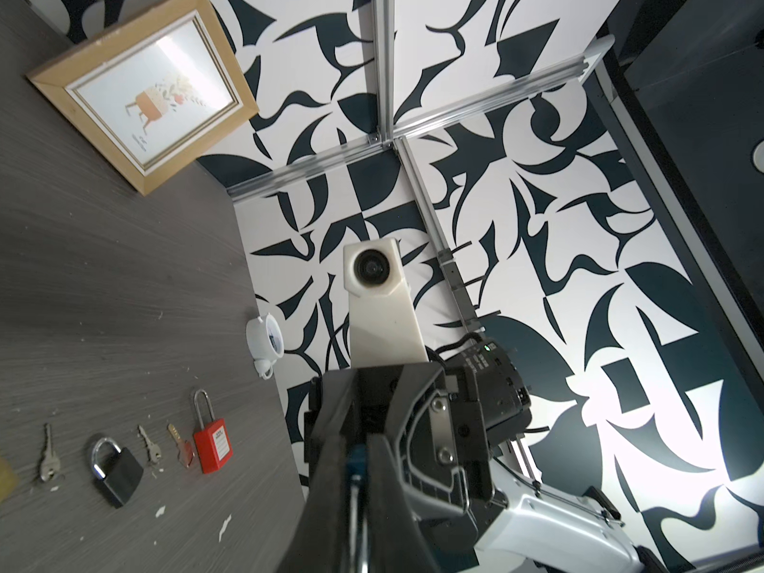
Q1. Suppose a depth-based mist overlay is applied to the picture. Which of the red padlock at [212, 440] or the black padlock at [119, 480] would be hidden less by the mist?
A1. the black padlock

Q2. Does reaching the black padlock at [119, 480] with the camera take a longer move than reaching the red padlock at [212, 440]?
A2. no

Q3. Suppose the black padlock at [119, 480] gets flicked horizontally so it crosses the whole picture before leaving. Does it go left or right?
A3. right

